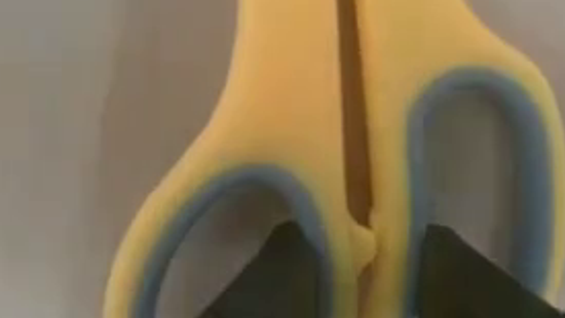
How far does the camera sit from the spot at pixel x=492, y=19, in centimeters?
10.3 cm
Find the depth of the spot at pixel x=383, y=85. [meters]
0.100 m
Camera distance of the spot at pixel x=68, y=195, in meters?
0.108 m
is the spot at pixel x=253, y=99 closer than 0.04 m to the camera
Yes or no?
no
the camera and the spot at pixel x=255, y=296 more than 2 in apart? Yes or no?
yes
